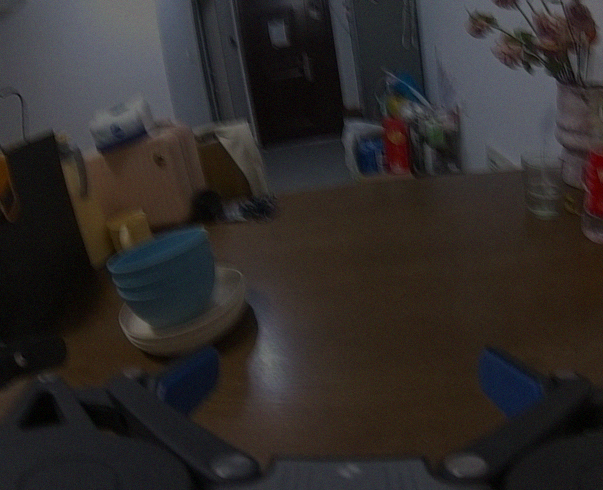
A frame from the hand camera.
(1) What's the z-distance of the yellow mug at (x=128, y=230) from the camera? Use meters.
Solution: 0.82 metres
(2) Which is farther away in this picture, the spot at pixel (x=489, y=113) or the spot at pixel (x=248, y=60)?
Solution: the spot at pixel (x=248, y=60)
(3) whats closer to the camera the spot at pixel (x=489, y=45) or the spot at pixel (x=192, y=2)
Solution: the spot at pixel (x=489, y=45)
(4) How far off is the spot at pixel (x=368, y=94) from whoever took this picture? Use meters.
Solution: 3.20 metres
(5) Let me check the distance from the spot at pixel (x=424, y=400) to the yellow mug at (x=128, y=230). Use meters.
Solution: 0.70 metres
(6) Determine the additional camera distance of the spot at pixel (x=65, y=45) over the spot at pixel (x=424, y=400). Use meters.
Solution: 2.31 metres
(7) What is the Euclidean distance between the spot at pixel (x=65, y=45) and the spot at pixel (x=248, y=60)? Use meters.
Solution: 2.68 metres
